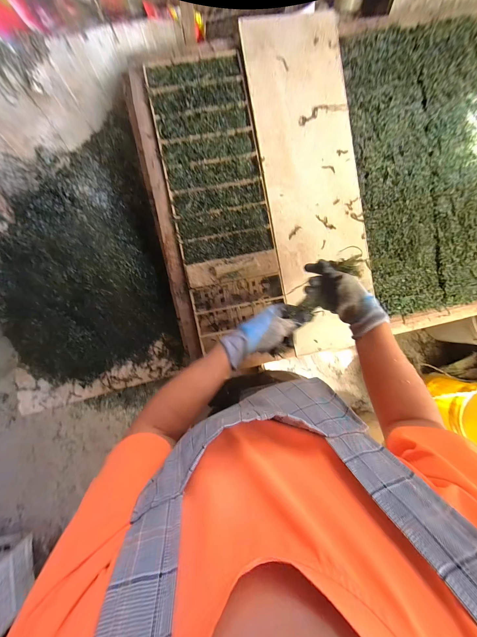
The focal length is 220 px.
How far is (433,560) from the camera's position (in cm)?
13.6

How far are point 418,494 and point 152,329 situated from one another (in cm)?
62.9

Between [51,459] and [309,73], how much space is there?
1.99 metres

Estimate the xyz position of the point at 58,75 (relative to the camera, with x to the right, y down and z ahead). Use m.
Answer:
(-0.463, -0.629, 0.573)

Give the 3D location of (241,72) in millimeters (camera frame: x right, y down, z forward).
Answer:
(8, -588, 524)

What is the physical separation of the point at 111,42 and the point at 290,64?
43.7 centimetres

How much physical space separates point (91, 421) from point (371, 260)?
5.137 feet

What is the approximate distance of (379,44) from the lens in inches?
20.76

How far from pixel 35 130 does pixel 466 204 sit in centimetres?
123.8

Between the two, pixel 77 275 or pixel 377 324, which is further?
pixel 77 275

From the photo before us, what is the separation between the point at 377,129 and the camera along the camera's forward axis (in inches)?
21.57

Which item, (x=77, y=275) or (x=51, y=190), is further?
(x=51, y=190)

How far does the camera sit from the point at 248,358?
2.033 feet

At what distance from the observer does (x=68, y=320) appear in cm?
56.1

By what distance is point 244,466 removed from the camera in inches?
8.14

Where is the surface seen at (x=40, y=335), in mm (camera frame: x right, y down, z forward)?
(-506, 41, 582)

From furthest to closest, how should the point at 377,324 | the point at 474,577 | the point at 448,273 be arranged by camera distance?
the point at 448,273 → the point at 377,324 → the point at 474,577

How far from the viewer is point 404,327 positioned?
0.66 metres

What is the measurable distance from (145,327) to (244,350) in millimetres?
391

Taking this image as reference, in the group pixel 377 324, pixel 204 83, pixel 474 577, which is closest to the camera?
pixel 474 577

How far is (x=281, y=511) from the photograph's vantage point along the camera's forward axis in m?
0.17

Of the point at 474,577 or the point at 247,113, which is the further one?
the point at 247,113

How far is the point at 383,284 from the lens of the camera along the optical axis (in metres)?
0.60
